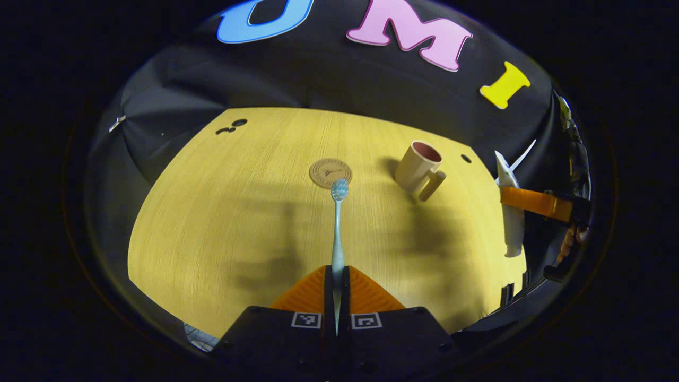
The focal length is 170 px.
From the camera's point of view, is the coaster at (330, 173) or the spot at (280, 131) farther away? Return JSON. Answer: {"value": "spot at (280, 131)"}
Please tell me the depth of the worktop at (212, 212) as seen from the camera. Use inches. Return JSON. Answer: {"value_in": 9.9}
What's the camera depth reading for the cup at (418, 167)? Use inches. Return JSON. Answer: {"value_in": 12.0}
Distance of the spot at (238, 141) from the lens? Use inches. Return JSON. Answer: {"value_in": 15.2}
